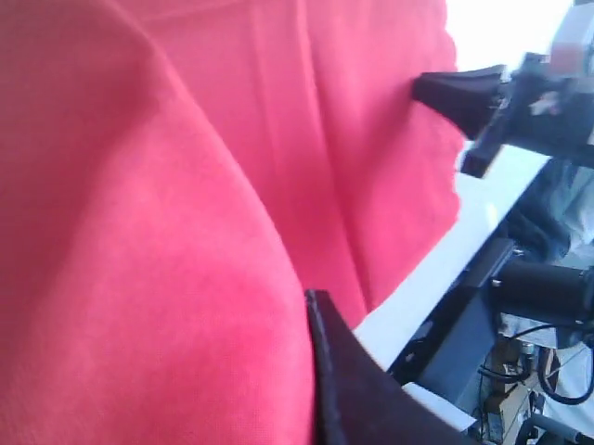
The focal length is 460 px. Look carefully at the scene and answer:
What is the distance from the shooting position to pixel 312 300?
0.11 meters

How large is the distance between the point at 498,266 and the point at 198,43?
0.46 metres

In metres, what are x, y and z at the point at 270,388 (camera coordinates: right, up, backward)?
(-0.004, -0.030, -0.073)

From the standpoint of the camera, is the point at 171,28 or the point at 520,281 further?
the point at 520,281

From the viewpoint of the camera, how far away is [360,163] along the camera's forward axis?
0.38 m

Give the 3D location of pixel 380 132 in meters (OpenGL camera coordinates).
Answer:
(0.074, 0.061, -0.401)

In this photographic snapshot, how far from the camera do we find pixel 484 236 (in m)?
0.59

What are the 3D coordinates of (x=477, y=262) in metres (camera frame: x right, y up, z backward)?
(0.226, -0.076, -0.570)

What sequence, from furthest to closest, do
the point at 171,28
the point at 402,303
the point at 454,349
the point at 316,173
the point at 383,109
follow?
the point at 454,349
the point at 402,303
the point at 383,109
the point at 316,173
the point at 171,28

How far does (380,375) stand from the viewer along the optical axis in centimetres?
7.8

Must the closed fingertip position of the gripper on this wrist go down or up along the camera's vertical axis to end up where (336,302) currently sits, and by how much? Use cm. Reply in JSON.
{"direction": "down", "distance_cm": 4.8}

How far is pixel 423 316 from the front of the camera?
1.613ft

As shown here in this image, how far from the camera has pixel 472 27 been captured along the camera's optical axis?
1.692 feet

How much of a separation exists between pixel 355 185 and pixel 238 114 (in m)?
0.13

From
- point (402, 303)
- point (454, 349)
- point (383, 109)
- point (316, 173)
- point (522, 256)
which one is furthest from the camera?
point (522, 256)

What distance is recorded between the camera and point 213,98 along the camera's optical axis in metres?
0.28

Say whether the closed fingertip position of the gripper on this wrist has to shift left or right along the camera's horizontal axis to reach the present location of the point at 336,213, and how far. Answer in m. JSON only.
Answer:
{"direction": "right", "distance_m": 0.031}

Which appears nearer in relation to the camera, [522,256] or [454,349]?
[454,349]

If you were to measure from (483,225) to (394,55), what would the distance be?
282 mm

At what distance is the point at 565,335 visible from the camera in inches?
20.20

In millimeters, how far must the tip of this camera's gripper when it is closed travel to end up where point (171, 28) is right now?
202

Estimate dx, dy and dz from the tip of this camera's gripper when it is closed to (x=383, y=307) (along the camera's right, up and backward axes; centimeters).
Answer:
(8.2, -6.8, -31.3)

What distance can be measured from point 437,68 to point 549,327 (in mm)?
318

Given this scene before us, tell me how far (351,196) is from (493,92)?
13.3 cm

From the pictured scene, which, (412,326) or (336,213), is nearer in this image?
(336,213)

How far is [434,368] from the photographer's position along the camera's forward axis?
0.51 meters

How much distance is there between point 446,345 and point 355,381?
1.603 ft
